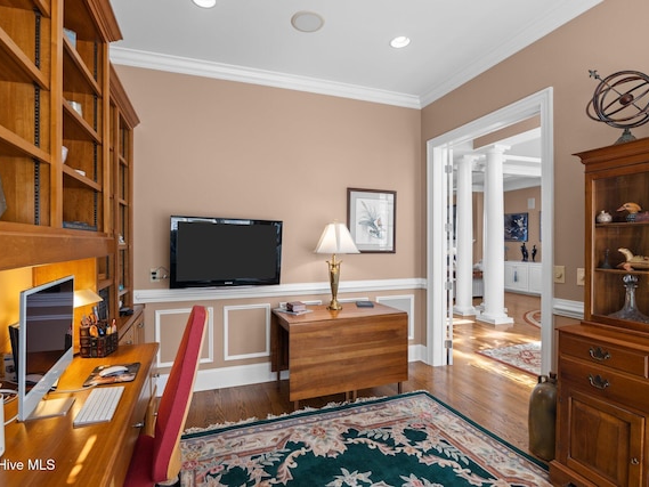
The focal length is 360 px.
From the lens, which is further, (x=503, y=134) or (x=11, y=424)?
(x=503, y=134)

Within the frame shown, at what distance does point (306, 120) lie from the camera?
11.5ft

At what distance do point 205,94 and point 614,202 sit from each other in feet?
10.2

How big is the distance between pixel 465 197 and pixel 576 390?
16.3 feet

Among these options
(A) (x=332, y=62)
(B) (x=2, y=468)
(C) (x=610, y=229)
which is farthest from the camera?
(A) (x=332, y=62)

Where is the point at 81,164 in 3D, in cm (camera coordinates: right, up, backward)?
(-129, 42, -186)

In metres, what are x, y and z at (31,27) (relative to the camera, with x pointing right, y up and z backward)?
(-1.00, 0.74, -1.19)

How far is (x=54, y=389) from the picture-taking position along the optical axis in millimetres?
1436

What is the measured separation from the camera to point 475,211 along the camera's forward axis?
9.82 m

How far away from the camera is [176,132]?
309cm

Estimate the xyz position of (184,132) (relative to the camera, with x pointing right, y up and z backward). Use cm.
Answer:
(-124, 98, -311)

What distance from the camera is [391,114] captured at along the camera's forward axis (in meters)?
3.87

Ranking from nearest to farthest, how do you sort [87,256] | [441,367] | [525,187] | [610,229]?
[87,256], [610,229], [441,367], [525,187]

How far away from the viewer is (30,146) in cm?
110

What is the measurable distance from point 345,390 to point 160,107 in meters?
2.86

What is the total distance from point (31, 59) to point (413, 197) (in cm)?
344

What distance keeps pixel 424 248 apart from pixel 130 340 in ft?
9.69

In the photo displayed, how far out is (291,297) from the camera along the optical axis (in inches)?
136

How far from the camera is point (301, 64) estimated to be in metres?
3.19

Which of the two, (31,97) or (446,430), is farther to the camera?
(446,430)

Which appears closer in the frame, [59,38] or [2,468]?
[2,468]

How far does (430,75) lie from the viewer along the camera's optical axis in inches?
136

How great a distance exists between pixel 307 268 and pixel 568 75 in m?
2.51
